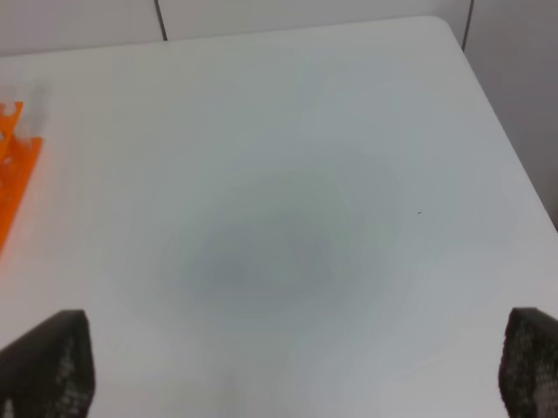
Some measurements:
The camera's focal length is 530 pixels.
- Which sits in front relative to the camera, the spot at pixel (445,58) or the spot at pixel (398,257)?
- That's the spot at pixel (398,257).
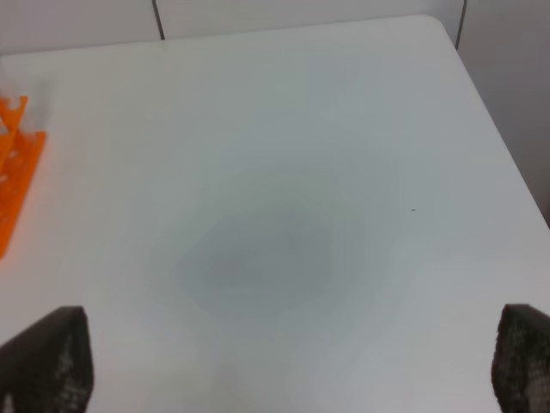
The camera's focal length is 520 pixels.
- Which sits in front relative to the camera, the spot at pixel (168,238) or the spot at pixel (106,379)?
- That's the spot at pixel (106,379).
